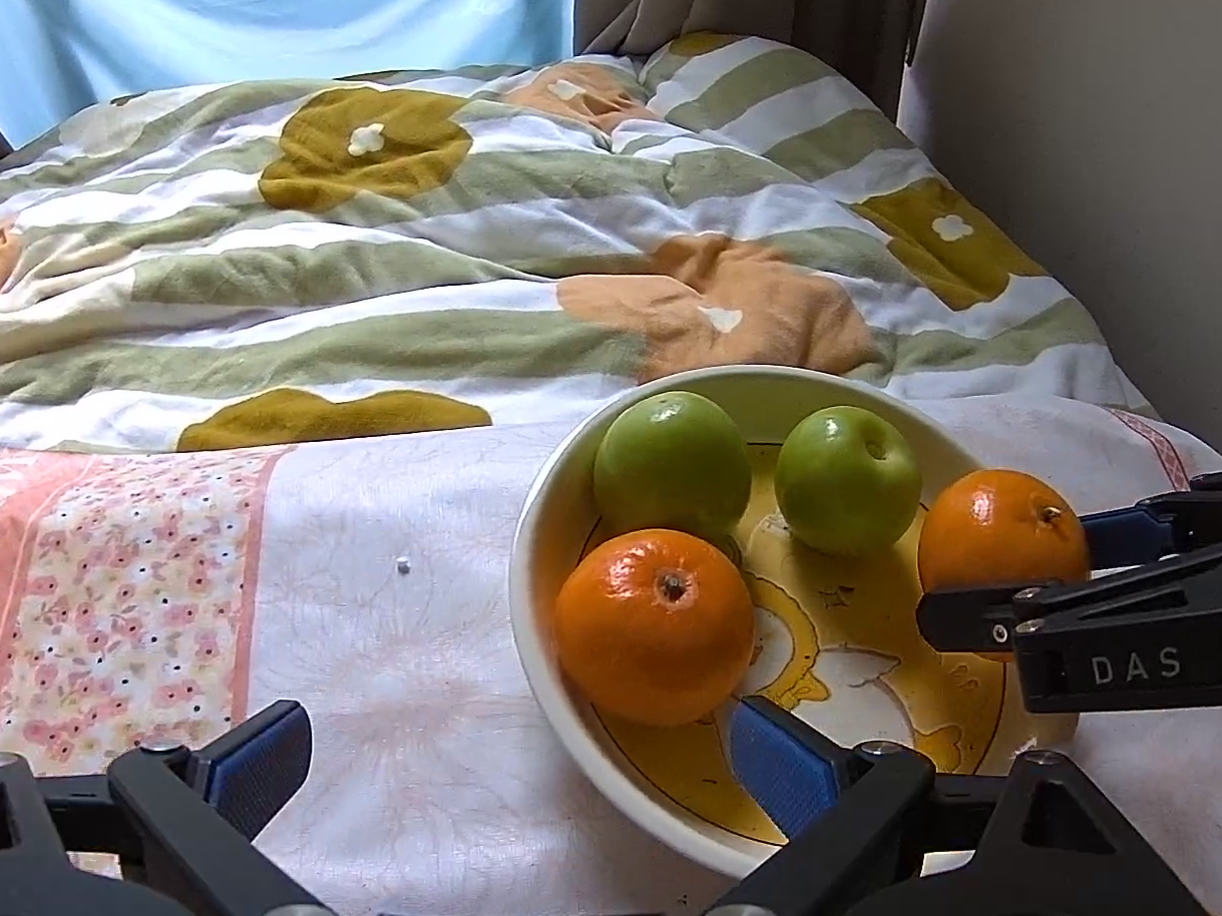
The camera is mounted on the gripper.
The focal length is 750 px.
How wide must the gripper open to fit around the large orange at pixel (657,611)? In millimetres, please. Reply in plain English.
In reality, the large orange at pixel (657,611) is 58 millimetres wide.
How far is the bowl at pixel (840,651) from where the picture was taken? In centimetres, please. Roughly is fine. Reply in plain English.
The camera sees the bowl at pixel (840,651) at a depth of 24 centimetres.
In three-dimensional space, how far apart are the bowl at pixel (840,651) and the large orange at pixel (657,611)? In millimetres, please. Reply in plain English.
Between the bowl at pixel (840,651) and the large orange at pixel (657,611), the distance is 86 millimetres.
